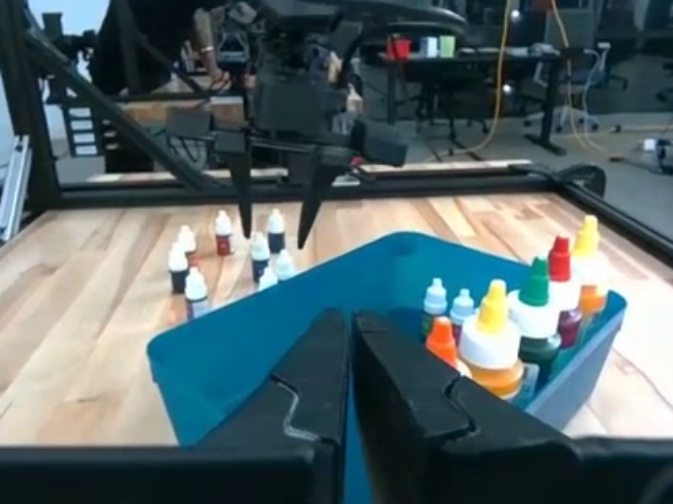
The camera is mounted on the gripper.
Of the two, the spot at pixel x=358, y=178 and the spot at pixel x=98, y=349, which one is farther back?
the spot at pixel x=358, y=178
For this image, determine the depth of the spot at pixel x=46, y=54. Give it in inches.
27.2 in
Compute the depth of the spot at pixel x=507, y=97 in camera coordinates. Give it in inches.
156.2 in
Which is closer to where the photo was taken from, the spot at pixel x=175, y=402 or the spot at pixel x=659, y=124?
the spot at pixel x=175, y=402
What distance is the spot at pixel x=595, y=132 from the camera at, in inches?
180.4 in
